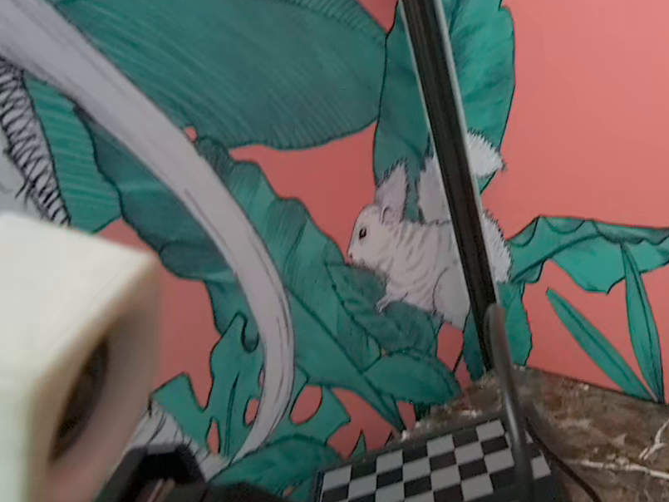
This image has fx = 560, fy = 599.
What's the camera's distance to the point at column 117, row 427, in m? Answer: 0.088m
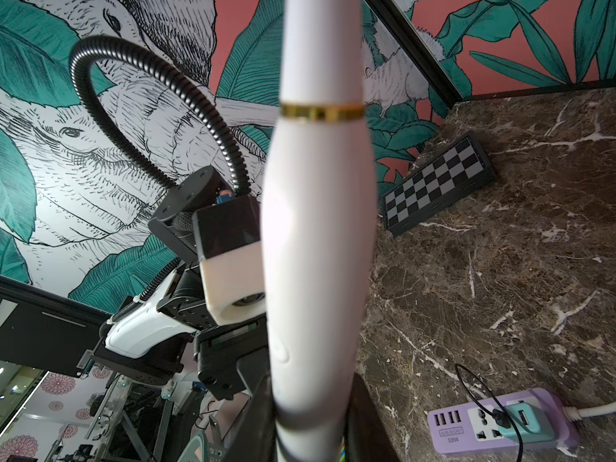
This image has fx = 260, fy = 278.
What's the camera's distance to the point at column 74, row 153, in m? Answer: 0.566m
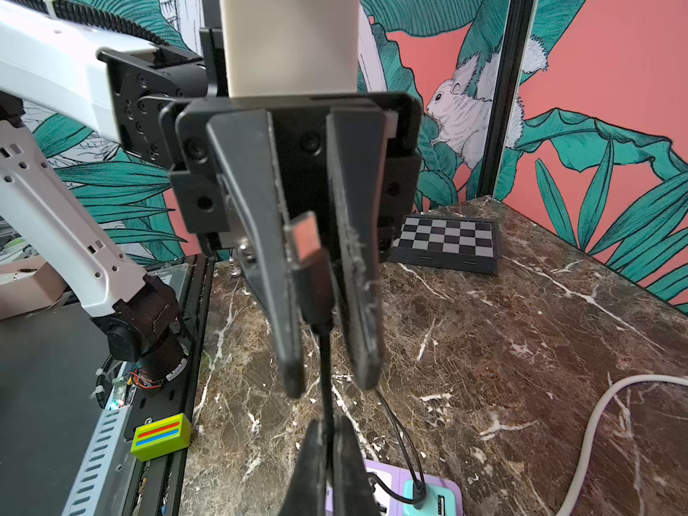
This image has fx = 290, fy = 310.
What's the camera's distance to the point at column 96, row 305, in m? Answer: 0.320m
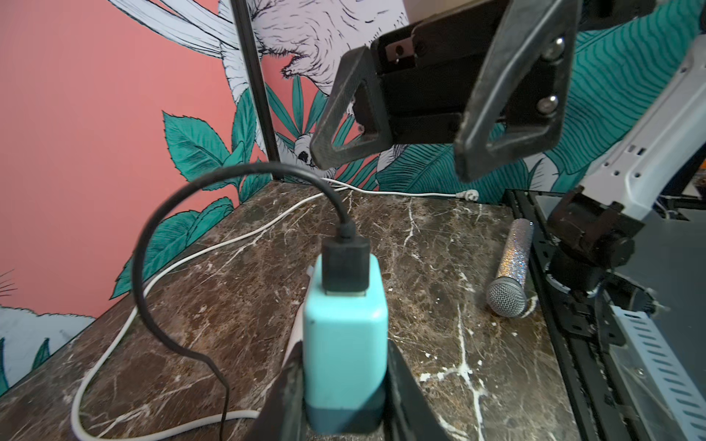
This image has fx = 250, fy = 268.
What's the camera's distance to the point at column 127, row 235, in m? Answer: 0.505m
